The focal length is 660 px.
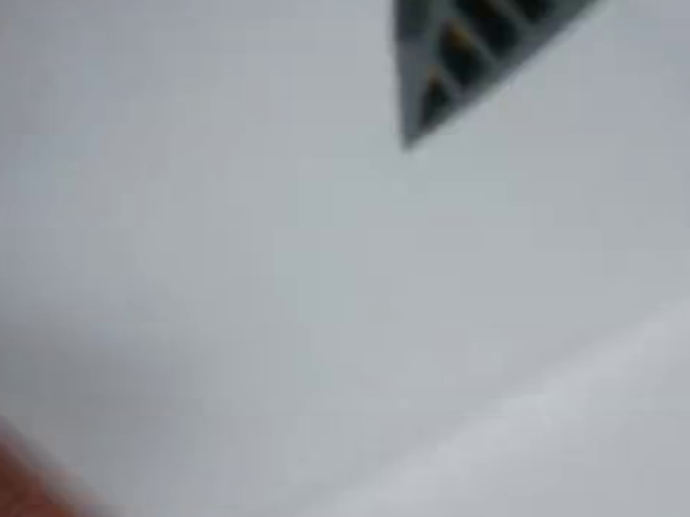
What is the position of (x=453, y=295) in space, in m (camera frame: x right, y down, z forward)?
(0.033, 0.011, 0.199)

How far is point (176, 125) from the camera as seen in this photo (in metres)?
0.188

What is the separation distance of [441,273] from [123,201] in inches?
3.74

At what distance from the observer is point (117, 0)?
0.589 feet

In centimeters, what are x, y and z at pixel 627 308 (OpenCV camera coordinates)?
(8.6, 1.5, 19.8)

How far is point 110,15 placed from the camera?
0.593 ft

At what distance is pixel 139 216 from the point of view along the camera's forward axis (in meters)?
0.197

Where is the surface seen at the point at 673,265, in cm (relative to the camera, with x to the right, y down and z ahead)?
(9.8, 0.2, 19.3)

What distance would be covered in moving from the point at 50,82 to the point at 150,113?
0.027 metres

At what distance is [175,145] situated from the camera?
0.190 metres

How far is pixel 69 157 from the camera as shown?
0.193 m

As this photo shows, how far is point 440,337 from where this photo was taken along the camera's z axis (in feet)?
0.668

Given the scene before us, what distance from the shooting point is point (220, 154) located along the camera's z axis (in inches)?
7.47

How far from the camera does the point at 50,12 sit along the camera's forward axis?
18.1cm
